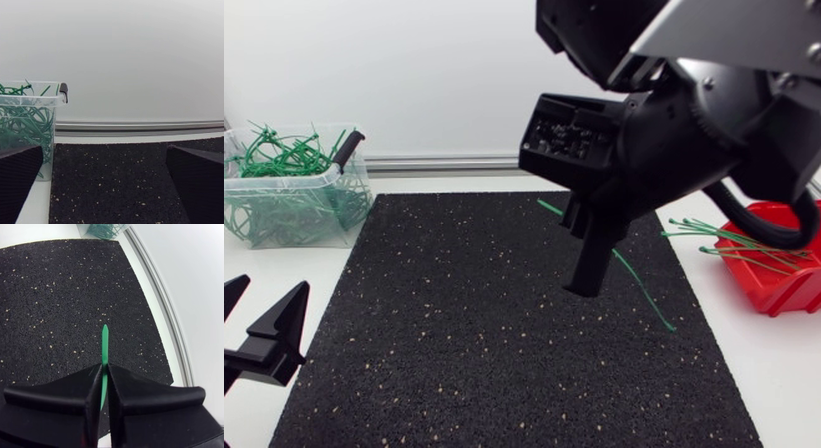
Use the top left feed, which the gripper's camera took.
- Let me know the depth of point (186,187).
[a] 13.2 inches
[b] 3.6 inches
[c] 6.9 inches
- b
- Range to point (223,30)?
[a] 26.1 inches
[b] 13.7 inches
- a
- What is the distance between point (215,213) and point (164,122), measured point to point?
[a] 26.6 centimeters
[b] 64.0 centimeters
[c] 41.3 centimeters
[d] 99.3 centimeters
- b
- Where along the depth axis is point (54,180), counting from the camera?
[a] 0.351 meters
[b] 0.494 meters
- a
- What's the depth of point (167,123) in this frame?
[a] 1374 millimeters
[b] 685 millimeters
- b
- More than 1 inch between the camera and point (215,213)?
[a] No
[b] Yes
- b
